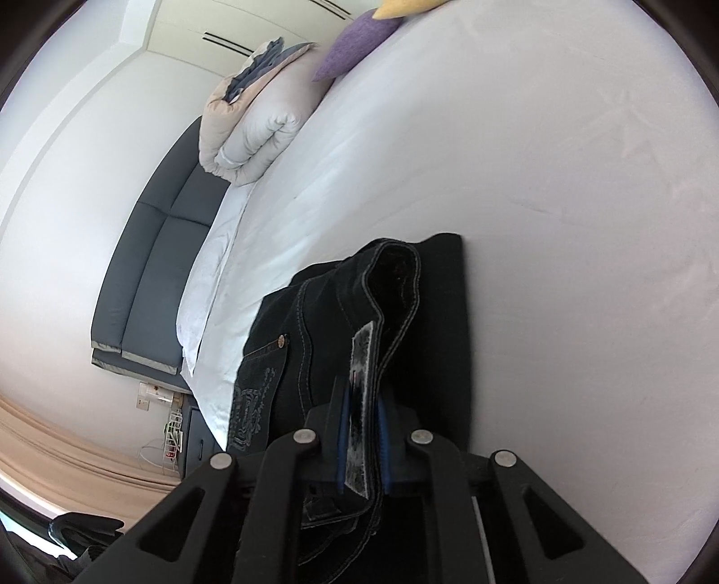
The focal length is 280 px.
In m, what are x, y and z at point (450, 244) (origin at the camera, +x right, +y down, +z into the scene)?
(0.055, -0.040, 0.157)

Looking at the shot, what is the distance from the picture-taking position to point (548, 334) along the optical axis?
10.1 cm

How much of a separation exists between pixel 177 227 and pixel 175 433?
1.251 m

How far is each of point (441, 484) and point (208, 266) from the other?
1372 millimetres

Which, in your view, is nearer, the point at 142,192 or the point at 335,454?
the point at 335,454

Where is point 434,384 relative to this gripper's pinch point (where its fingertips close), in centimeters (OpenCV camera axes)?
(3.8, 0.1, 0.8)

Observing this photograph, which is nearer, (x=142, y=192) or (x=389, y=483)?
(x=389, y=483)

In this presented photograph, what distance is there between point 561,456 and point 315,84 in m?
1.267

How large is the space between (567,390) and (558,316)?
32 mm

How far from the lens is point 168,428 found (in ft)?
4.107

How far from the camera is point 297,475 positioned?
0.067 metres

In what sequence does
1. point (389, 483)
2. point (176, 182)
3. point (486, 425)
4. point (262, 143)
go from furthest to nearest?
point (176, 182) → point (262, 143) → point (486, 425) → point (389, 483)

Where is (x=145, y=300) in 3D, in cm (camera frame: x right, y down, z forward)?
(-124.7, -6.5, 127.5)

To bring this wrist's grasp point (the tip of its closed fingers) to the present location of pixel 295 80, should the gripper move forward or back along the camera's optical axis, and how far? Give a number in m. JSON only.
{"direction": "forward", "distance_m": 0.667}

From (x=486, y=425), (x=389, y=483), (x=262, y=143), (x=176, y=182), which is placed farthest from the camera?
(x=176, y=182)

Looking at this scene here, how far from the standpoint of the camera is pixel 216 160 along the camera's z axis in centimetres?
107.8

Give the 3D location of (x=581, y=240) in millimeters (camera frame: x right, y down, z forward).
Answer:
(102, -32, 94)

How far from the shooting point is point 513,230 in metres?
0.128

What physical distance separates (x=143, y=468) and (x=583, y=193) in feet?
6.683

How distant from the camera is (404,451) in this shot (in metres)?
0.081

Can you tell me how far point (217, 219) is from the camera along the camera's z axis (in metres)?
1.387

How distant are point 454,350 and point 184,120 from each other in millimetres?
2806

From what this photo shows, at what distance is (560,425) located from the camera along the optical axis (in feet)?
0.274

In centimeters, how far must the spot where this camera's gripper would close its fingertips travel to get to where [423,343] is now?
4.4

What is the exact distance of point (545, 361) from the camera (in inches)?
3.88

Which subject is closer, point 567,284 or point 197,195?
point 567,284

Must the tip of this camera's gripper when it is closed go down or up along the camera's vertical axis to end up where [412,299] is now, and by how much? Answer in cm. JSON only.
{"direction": "up", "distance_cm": 4.3}
